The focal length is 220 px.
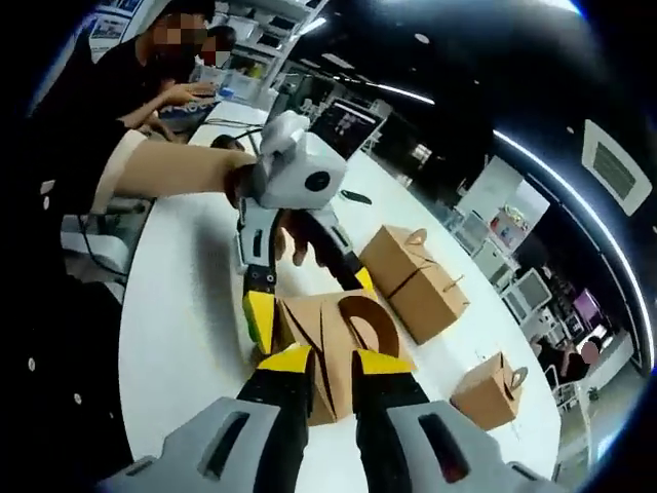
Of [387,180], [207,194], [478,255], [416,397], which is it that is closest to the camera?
[416,397]

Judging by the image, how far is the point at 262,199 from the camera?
177 mm

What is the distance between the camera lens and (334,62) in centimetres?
406.3

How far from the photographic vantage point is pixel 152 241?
0.20 meters

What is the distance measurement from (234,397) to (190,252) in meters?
0.18

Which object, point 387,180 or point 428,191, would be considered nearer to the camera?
point 387,180

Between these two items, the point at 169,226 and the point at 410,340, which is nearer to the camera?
the point at 169,226

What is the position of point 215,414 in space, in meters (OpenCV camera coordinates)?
(-0.037, 0.052, 0.045)

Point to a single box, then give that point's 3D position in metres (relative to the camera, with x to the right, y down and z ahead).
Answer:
(488,390), at (0.218, 0.201, 0.195)

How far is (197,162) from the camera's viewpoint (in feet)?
0.70

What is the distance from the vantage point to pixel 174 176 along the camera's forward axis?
0.21 metres

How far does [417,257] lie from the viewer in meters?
0.34

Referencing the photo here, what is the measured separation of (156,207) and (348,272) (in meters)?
0.29

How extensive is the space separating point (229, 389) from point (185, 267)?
5.72 inches

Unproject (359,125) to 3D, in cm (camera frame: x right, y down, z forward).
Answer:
(8.7, -40.0, 63.0)

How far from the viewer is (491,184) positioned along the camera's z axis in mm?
3945

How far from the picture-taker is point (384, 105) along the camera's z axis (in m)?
4.57

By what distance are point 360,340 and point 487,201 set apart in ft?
17.68
